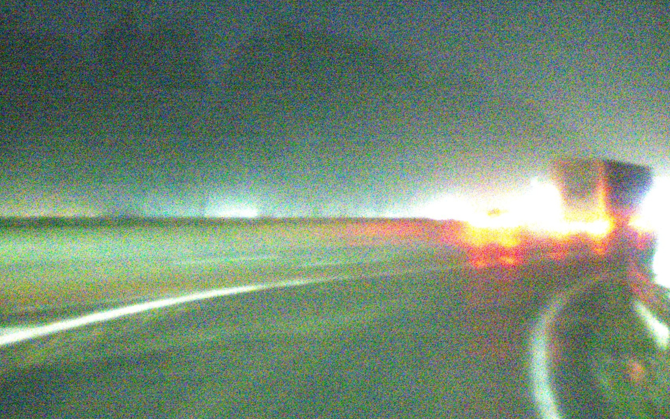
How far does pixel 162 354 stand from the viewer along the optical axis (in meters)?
13.3

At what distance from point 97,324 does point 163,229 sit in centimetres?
2825

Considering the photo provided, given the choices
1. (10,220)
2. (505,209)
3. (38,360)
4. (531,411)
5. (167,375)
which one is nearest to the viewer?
(531,411)

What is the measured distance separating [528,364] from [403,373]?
4.82 feet

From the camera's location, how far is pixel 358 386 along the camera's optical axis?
37.3ft

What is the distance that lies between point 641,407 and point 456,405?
1.44 metres

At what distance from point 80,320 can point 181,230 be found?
29.6m

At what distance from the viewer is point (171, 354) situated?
43.2ft

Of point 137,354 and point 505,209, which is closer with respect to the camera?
point 137,354

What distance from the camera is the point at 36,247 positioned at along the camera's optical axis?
126ft

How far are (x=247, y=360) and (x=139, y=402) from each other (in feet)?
9.08

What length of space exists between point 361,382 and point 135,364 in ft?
6.94

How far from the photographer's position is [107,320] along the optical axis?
1673 centimetres

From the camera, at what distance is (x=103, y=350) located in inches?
526

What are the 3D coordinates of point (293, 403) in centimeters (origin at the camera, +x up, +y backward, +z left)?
(-143, -1017, 31)

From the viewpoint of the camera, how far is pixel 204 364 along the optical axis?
40.1 feet

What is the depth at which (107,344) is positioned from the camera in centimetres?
1371

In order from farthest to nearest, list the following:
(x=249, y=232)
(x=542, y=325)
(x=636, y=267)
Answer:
(x=249, y=232) > (x=542, y=325) > (x=636, y=267)

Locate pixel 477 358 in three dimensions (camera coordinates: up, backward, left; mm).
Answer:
(-1446, -13432, -1392)

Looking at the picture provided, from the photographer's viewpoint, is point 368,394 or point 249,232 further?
point 249,232

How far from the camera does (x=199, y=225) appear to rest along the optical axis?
4700cm

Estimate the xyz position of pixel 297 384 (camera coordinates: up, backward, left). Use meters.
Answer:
(-1.42, -11.20, 0.31)

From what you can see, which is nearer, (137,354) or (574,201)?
(137,354)
